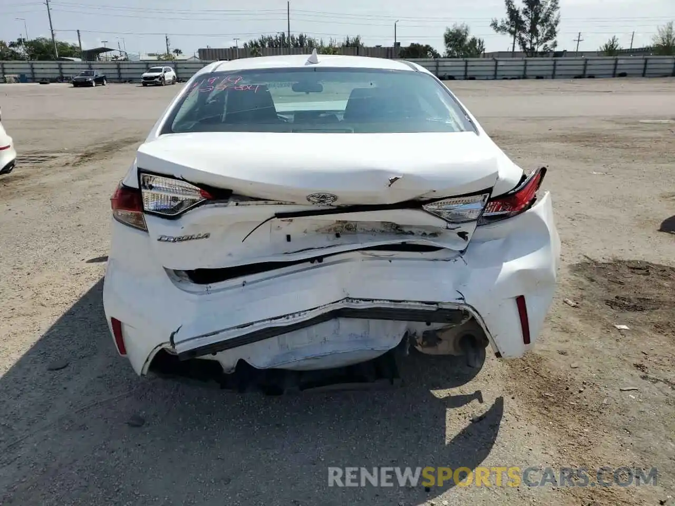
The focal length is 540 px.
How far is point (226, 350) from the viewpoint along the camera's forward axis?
6.80 feet

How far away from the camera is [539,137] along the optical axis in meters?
11.1

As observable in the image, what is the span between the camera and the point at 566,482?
2.15 metres

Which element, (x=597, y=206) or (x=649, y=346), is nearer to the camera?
(x=649, y=346)

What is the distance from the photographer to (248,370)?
221 cm

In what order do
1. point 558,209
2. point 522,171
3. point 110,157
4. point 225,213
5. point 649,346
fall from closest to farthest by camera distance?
point 225,213 < point 522,171 < point 649,346 < point 558,209 < point 110,157

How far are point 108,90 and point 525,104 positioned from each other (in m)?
24.1

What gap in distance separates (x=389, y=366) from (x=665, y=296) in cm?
258

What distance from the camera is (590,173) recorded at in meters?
7.62

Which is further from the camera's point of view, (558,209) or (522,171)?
(558,209)

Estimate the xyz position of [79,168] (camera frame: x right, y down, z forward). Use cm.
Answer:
(-399, -130, 827)

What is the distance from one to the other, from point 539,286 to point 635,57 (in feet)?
161

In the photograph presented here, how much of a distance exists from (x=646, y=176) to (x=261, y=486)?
7249mm

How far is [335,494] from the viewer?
82.6 inches

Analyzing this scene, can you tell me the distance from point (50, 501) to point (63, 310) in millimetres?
1782

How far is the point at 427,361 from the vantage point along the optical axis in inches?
116

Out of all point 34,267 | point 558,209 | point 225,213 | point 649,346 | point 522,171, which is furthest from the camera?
point 558,209

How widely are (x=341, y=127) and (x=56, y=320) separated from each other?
2.24 metres

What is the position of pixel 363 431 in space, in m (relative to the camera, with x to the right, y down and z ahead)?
(0.12, 0.82, 2.45)

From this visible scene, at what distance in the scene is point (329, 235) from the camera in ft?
6.81

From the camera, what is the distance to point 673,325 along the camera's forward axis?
3.36 meters

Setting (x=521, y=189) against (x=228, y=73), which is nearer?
(x=521, y=189)

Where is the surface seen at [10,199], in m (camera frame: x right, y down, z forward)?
(-3.91, -0.64, 6.41)
